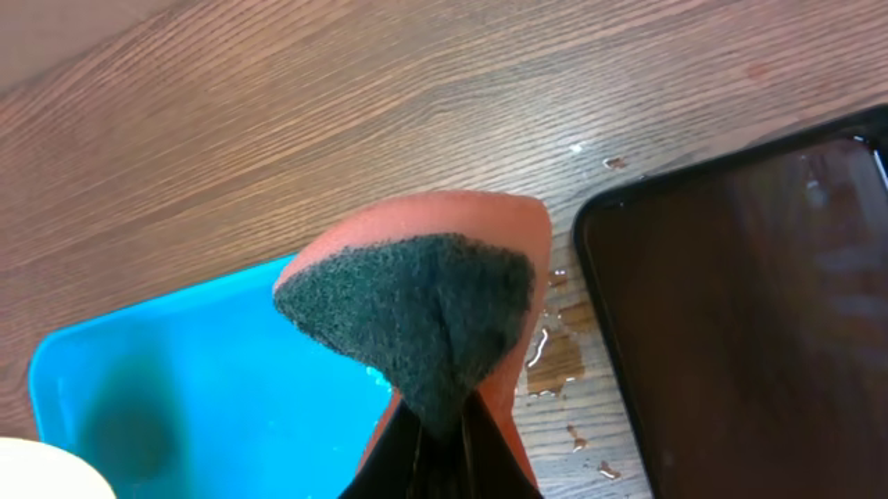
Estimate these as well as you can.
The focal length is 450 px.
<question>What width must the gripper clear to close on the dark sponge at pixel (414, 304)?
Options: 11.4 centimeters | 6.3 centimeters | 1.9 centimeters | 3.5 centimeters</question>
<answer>3.5 centimeters</answer>
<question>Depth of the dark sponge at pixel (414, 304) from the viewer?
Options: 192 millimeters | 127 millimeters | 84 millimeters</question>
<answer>84 millimeters</answer>
